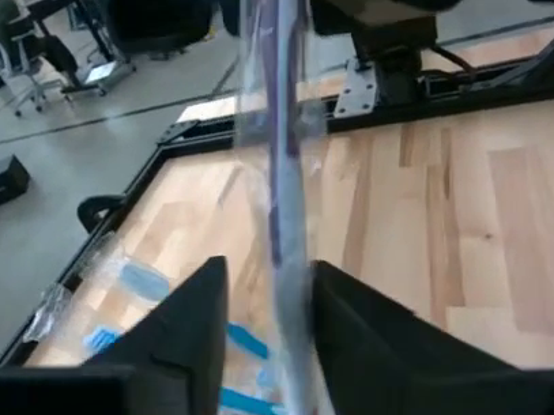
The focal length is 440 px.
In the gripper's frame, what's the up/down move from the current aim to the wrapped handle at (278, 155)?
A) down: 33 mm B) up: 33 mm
B) up: 33 mm
